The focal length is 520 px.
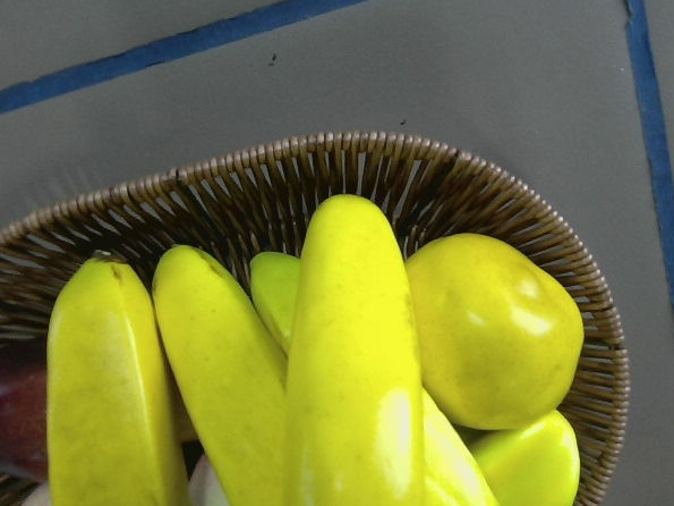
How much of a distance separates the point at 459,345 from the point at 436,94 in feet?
0.388

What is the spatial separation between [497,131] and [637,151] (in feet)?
0.215

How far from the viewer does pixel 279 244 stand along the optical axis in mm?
244

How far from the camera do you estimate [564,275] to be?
215 millimetres

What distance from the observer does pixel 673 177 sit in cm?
24.4

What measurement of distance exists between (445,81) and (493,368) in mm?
130

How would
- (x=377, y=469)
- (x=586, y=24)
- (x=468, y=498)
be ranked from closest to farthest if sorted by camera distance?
(x=377, y=469)
(x=468, y=498)
(x=586, y=24)

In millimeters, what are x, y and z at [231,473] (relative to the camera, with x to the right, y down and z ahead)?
(-34, 72, 170)

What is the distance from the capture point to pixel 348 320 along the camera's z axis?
0.519 feet

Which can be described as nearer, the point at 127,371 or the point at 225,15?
the point at 127,371

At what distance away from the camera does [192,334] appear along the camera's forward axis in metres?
0.190

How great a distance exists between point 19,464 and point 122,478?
7.4cm

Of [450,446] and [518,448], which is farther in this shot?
[518,448]

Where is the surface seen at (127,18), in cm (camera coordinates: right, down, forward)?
(-9.3, -10.4, 23.2)

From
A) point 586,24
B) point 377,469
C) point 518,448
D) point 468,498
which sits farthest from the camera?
point 586,24

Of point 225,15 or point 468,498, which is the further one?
point 225,15

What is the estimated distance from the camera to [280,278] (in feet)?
0.697

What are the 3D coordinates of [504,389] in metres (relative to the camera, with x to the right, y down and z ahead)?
(0.057, 0.047, 0.179)

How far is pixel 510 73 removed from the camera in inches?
9.27

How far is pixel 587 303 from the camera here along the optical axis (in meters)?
0.215

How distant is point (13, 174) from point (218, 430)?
16.4 centimetres

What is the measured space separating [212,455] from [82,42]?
0.614 ft

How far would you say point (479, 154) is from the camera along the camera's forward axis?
0.796 feet
